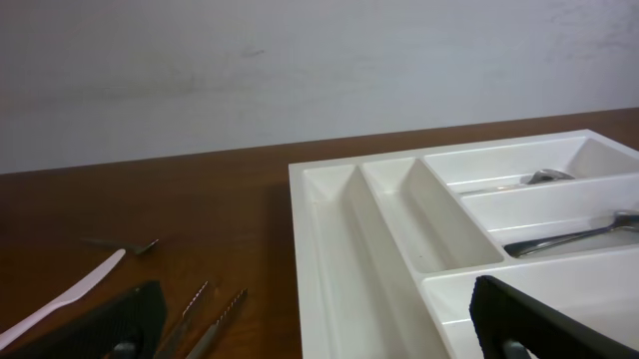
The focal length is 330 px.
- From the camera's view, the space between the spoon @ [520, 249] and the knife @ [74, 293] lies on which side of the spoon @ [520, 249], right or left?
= left
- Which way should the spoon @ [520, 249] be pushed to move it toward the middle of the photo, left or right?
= left
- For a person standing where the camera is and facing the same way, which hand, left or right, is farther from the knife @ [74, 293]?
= right
